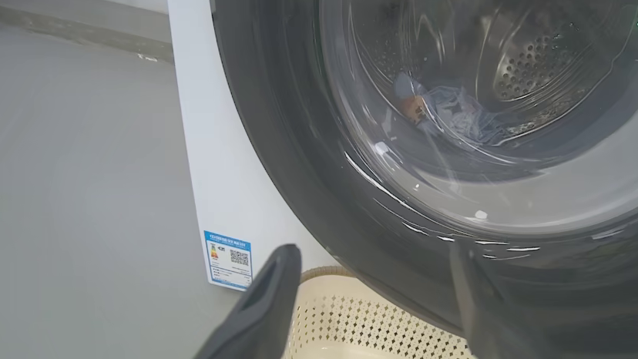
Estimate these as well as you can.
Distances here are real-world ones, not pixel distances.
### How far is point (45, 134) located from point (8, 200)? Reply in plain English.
15.9 centimetres

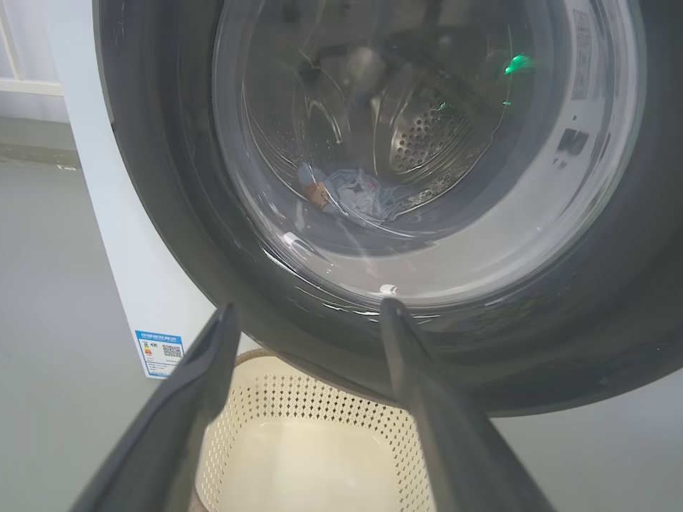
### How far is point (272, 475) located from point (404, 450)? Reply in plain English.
17.9 centimetres

